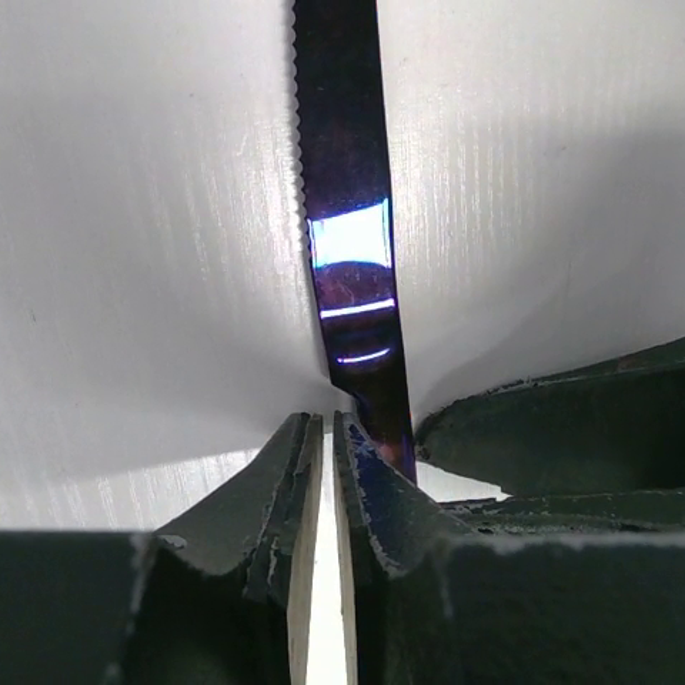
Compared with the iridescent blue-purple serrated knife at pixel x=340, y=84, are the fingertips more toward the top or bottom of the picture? bottom
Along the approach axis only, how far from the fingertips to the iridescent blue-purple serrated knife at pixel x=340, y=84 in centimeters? 4.0
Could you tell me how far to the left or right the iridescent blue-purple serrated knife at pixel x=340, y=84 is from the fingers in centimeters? right by 0.7
